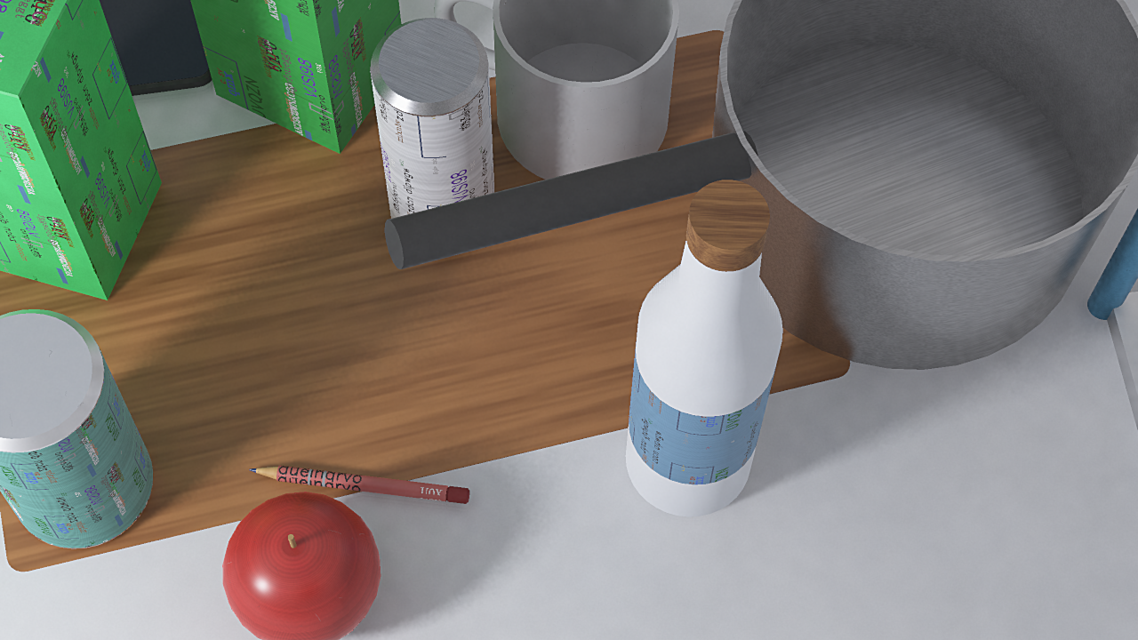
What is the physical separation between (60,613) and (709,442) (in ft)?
1.016

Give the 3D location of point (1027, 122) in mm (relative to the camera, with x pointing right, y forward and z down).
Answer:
(239, 1002, -103)

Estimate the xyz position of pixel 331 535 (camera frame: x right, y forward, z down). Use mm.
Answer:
(-103, 834, 94)

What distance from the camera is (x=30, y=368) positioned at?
2.628ft

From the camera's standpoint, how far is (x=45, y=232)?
0.903 metres

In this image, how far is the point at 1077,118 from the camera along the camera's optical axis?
38.33 inches

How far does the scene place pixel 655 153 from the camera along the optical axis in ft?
2.807

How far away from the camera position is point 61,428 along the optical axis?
79.0 cm

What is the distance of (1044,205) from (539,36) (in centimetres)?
27.4

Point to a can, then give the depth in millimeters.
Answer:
(433, 115), 851 millimeters

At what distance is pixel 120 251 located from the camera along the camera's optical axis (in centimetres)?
95.2

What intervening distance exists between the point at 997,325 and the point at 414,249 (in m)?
0.289

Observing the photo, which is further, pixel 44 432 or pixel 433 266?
pixel 433 266

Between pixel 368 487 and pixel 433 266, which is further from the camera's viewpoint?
pixel 433 266

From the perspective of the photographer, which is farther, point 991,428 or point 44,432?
point 991,428

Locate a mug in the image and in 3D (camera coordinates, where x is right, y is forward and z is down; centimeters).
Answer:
(583, 52), at (0.8, 102.0, -14.2)

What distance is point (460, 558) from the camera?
2.934 ft

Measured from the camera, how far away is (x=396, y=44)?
2.831 feet

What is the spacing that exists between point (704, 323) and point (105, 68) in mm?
311
